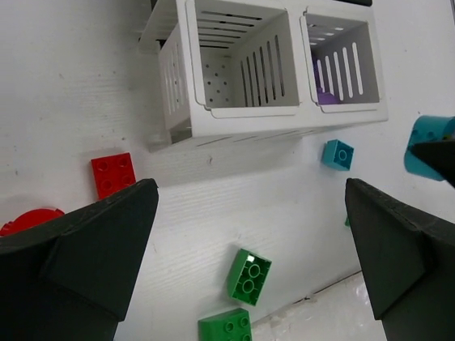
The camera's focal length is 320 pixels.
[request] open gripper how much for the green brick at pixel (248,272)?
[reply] 1.4 inches
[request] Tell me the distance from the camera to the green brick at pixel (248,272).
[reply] 12.7 inches
